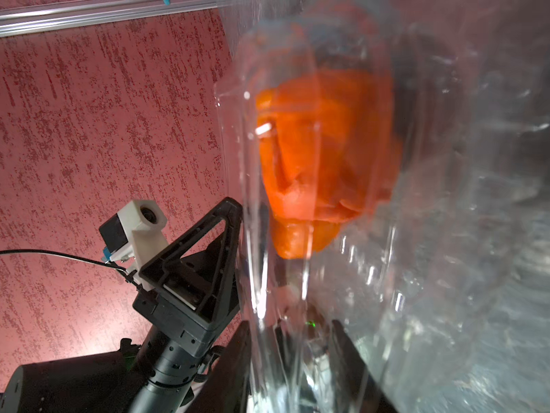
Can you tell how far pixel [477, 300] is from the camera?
10.7 cm

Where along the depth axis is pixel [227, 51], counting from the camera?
65.8 cm

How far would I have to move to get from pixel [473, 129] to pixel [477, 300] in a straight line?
7.6 cm

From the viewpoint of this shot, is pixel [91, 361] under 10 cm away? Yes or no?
no

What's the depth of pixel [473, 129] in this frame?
8.8 cm

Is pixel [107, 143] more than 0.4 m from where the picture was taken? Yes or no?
yes

